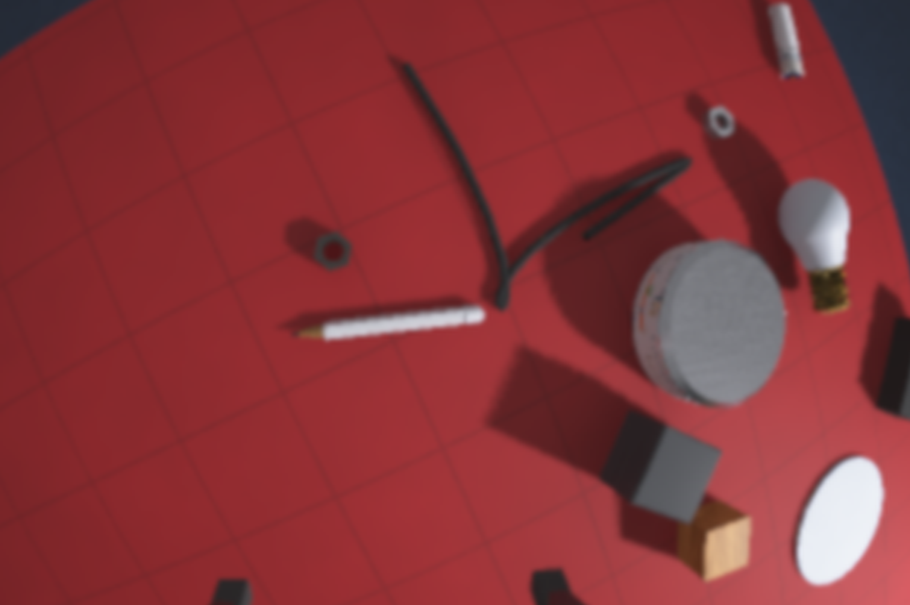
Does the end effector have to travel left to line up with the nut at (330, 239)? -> Yes.
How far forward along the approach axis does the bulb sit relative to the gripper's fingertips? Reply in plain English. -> For the fingertips to be even with the bulb, the arm must advance 0.126 meters.
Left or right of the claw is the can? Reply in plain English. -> Measured against the claw, the can lies right.
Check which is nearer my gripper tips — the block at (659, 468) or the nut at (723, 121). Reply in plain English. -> Measured against the block at (659, 468) and the nut at (723, 121), the gripper tips sit closer to the block.
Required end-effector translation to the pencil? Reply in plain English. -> The fingertips will meet the pencil after a gripper-frame move of 0.004 meters to the right, 0.038 meters up and 0.130 meters forward.
